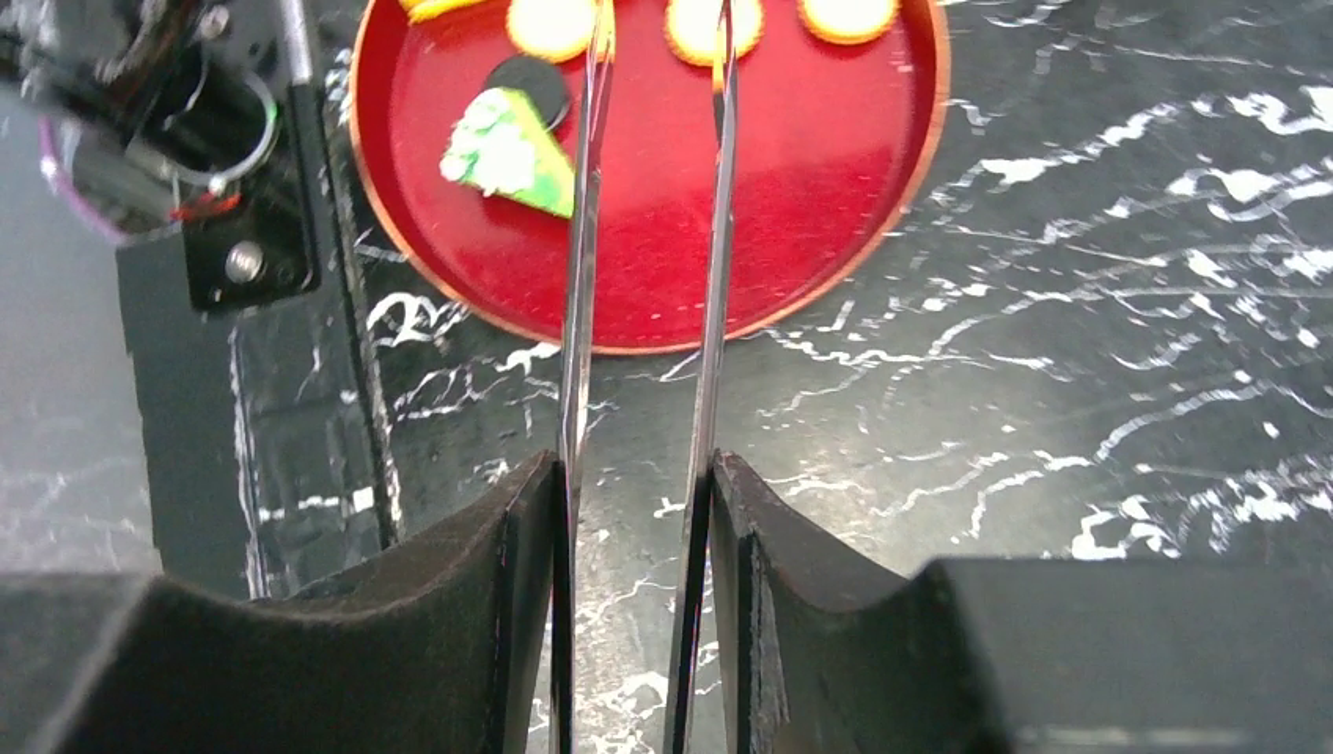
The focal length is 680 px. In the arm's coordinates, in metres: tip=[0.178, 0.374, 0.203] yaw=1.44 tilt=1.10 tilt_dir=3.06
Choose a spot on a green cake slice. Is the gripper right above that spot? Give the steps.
Green cake slice: at (506, 157)
Going straight down, the gripper lands at: (682, 503)
Offset right in the image: about -0.076 m
Offset up in the image: about 0.158 m
Image right, in the arm's axes = (cos(yaw), sin(yaw)) = (cos(1.44), sin(1.44)) = (0.130, 0.991)
Image up, in the arm's axes = (-sin(yaw), cos(yaw)) = (-0.991, 0.130)
Move = offset right * image right + offset up * image up = -0.076 * (0.130, 0.991) + 0.158 * (-0.991, 0.130) = (-0.166, -0.055) m
Target = tip + move = (0.178, 0.374) + (-0.166, -0.055) = (0.012, 0.319) m
Length of the move = sqrt((-0.166)^2 + (-0.055)^2) = 0.175 m
Lined up (within 0.02 m)? 0.175 >= 0.02, so no
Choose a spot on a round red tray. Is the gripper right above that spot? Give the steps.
Round red tray: at (840, 102)
Going straight down, the gripper lands at: (682, 503)
Offset right in the image: about 0.086 m
Offset up in the image: about 0.204 m
Image right, in the arm's axes = (cos(yaw), sin(yaw)) = (cos(1.44), sin(1.44)) = (0.130, 0.991)
Image up, in the arm's axes = (-sin(yaw), cos(yaw)) = (-0.991, 0.130)
Move = offset right * image right + offset up * image up = 0.086 * (0.130, 0.991) + 0.204 * (-0.991, 0.130) = (-0.191, 0.112) m
Target = tip + move = (0.178, 0.374) + (-0.191, 0.112) = (-0.013, 0.486) m
Length of the move = sqrt((-0.191)^2 + 0.112^2) = 0.221 m
Lined up (within 0.02 m)? 0.221 >= 0.02, so no
